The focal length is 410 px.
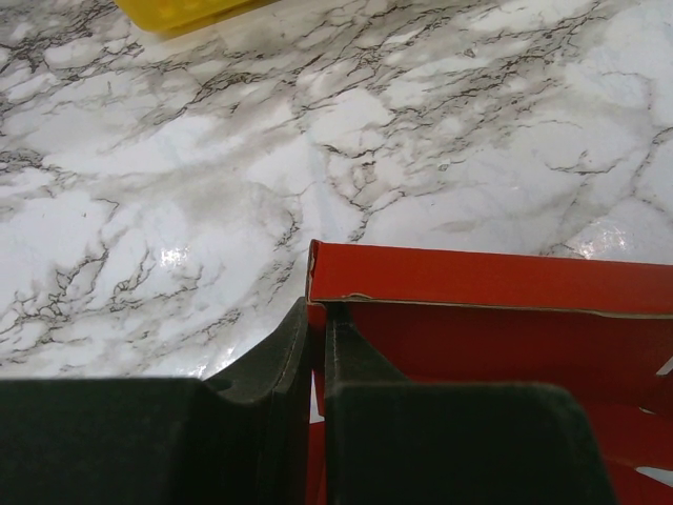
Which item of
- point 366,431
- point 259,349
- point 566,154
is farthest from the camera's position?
point 566,154

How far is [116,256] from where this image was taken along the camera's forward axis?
0.707 feet

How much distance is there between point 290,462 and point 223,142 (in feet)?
0.639

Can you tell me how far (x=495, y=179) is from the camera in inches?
7.83

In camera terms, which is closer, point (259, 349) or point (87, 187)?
point (259, 349)

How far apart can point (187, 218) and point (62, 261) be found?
0.239 ft

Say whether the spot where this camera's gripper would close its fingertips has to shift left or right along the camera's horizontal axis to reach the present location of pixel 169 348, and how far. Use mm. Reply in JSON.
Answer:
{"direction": "left", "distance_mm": 75}

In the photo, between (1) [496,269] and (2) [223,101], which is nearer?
(1) [496,269]

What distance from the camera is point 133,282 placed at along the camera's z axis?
0.689 ft

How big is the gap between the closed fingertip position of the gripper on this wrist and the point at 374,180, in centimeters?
8.5

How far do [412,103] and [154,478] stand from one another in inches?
8.56

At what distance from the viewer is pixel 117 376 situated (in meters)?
0.197

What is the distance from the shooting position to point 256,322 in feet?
0.641

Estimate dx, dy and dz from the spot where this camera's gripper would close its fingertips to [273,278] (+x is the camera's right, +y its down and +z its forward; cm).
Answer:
(-2.5, -0.9, 5.1)

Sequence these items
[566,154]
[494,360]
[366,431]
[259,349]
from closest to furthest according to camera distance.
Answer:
1. [366,431]
2. [259,349]
3. [494,360]
4. [566,154]

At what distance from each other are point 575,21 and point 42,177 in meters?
0.309

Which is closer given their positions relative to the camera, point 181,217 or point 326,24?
point 181,217

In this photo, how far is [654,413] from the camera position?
0.522ft

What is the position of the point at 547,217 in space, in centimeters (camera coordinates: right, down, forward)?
(9.7, -1.9, 19.1)

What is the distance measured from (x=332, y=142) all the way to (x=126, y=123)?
124mm

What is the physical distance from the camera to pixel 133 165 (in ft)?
0.755

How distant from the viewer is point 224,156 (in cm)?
22.3

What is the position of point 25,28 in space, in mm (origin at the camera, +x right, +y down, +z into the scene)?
(-209, -153, 273)

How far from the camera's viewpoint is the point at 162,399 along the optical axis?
33 millimetres

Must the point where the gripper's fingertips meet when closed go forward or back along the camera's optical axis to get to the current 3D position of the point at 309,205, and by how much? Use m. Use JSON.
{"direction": "forward", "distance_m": 0.059}

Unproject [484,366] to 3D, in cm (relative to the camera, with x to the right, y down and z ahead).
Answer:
(5.4, 4.1, 15.3)

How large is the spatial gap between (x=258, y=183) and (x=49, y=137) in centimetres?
13.8
